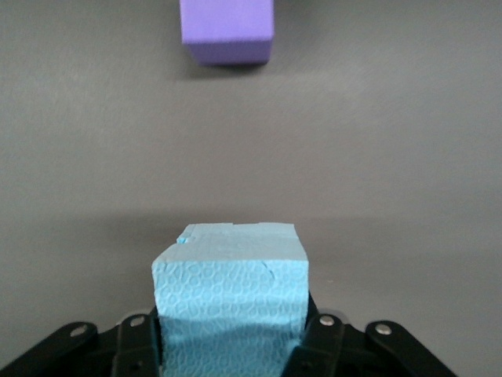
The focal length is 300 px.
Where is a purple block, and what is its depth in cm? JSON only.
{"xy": [227, 29], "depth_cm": 19.9}
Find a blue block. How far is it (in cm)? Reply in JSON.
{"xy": [230, 294], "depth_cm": 11.0}
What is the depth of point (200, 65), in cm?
26.1
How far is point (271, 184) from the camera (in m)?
0.276
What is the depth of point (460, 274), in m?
0.288
